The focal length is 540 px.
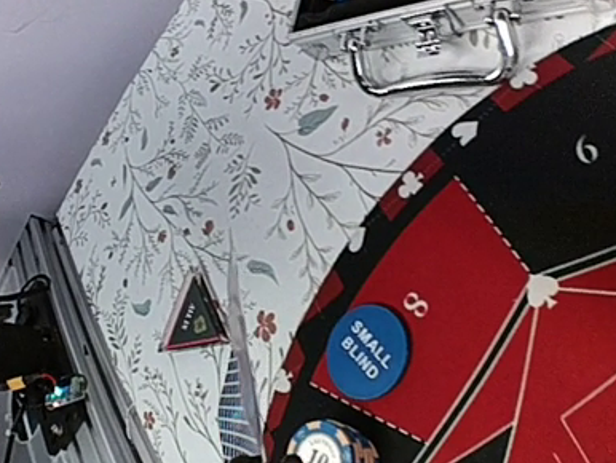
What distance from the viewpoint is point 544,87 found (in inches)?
9.80

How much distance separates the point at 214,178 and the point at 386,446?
0.24m

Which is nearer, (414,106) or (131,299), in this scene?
(414,106)

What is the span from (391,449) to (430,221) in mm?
115

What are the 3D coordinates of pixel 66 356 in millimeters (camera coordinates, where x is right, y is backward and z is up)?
(-225, -468, -121)

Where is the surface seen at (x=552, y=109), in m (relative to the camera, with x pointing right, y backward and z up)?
(0.121, -0.244, 0.058)

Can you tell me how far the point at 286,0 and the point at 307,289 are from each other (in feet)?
0.79

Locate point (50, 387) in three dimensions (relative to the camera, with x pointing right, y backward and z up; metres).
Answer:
(-0.238, -0.456, -0.149)

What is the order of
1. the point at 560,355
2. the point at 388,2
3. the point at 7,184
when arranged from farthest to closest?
the point at 7,184 > the point at 388,2 > the point at 560,355

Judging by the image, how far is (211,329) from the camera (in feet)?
1.14

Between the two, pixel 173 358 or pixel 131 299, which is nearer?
pixel 173 358

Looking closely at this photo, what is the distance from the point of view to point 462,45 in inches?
11.41

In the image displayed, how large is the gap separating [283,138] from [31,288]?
36.1 cm

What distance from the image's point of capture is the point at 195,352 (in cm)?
36.1

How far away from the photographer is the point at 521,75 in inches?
10.22

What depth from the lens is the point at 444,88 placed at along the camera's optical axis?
28.3 cm

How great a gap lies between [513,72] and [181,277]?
0.880ft

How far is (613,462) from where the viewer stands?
0.602 feet

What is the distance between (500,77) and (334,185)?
117 millimetres

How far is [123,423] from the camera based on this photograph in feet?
1.28

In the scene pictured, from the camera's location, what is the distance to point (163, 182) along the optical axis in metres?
0.45

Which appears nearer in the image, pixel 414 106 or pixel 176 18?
pixel 414 106

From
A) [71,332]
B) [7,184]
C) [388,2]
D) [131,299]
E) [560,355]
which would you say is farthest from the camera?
[7,184]
